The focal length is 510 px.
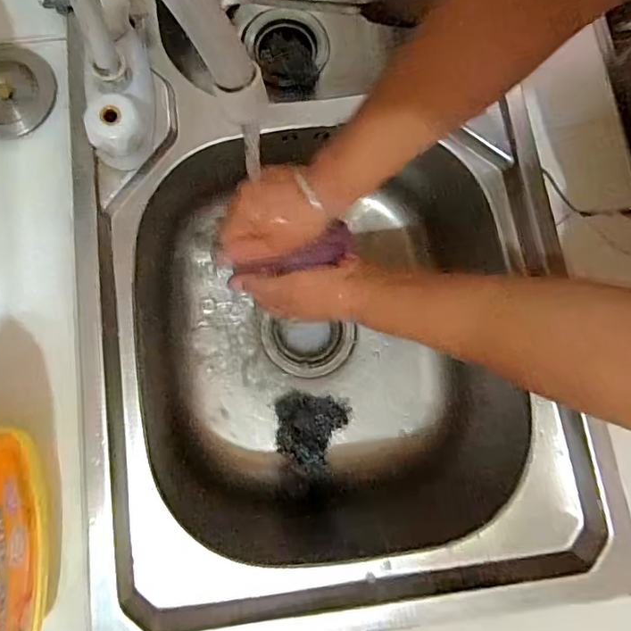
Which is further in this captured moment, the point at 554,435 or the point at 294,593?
the point at 554,435

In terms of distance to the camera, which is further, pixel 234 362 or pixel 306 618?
pixel 234 362

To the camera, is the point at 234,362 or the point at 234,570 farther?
the point at 234,362

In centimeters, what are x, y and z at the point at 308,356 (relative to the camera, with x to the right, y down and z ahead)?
(-1.3, 4.1, 61.4)

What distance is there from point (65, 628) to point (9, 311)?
0.893 ft

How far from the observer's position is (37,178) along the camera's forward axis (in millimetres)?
412

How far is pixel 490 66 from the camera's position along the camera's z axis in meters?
0.349

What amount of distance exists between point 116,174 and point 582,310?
36.3 centimetres

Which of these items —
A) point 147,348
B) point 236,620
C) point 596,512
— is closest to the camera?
point 236,620

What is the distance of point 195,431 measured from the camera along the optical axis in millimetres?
573

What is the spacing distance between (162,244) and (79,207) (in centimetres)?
14.4

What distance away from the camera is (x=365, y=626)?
419mm

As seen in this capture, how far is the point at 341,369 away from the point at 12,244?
37.2cm

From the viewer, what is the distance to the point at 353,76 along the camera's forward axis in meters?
0.620

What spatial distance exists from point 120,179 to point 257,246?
132mm

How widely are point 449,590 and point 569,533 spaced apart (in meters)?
0.106

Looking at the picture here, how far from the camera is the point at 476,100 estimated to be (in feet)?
1.200

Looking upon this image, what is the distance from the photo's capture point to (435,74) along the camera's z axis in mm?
359

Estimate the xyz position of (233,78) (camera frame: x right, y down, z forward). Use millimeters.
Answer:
(-35, -102, 201)

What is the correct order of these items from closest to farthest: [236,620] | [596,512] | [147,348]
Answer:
[236,620], [596,512], [147,348]

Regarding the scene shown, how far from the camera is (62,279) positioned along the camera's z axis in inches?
16.77

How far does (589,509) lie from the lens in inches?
18.31

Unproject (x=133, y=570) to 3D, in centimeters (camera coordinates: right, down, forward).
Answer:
(-14.4, 19.0, 42.4)
